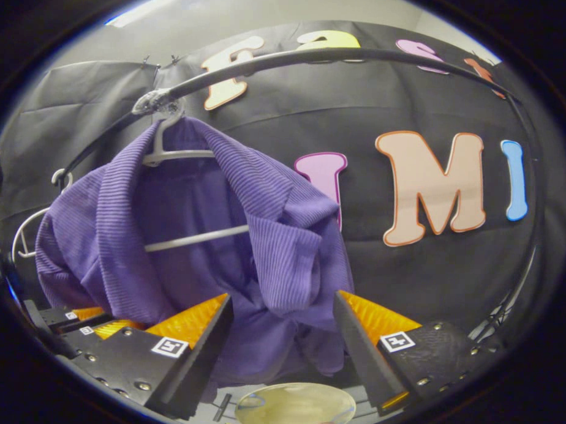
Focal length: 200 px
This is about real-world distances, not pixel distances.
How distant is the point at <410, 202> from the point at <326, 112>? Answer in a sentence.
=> The distance is about 32.3 centimetres.
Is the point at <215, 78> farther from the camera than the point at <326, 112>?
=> No.
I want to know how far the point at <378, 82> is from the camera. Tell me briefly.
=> Roughly 37.5 centimetres from the viewpoint.
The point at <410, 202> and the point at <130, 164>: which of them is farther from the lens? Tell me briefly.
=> The point at <410, 202>, by depth.
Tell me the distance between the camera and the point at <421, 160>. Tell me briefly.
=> Approximately 35.8 centimetres.
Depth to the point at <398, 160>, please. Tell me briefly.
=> Close to 37.3 centimetres.
